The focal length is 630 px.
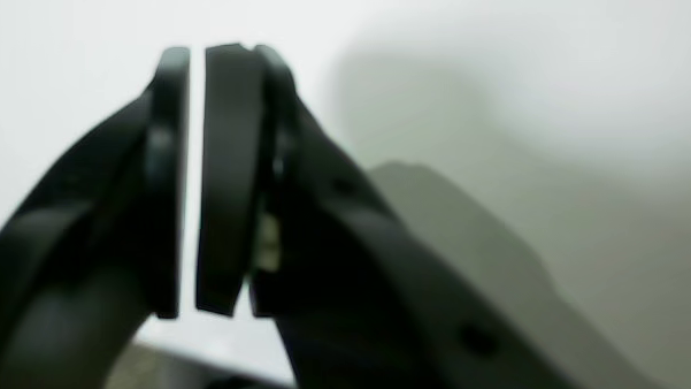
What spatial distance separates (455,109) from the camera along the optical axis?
6.44 inches

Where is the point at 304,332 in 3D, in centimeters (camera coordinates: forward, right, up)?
(9.4, -0.7, -2.0)

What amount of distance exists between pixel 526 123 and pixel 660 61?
0.030 metres

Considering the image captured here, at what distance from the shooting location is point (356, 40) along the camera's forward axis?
171 mm

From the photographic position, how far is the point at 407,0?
0.166 m

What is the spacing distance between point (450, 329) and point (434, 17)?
0.114m

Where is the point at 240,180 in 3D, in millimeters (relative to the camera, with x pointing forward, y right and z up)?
(91, -15, 2)

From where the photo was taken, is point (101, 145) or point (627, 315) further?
point (627, 315)

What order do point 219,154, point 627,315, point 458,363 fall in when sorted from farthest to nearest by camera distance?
point 627,315 → point 219,154 → point 458,363

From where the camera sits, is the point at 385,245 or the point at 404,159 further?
the point at 404,159

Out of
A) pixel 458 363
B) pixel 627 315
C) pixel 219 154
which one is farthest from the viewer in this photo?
pixel 627 315

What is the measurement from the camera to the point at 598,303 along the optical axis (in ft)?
0.513

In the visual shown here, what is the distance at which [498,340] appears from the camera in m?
0.069

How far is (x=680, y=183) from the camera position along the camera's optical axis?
0.491ft

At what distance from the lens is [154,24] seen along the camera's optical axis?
0.188 metres

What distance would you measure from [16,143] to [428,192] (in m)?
0.143

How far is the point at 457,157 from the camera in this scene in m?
0.164

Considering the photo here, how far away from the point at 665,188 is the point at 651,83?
2.3 cm

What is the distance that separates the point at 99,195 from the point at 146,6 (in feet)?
0.424

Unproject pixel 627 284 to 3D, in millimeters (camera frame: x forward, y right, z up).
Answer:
(154, 60, -19)

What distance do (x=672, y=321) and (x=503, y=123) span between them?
54mm

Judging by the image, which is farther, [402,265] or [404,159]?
[404,159]

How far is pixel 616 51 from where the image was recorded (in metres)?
0.152
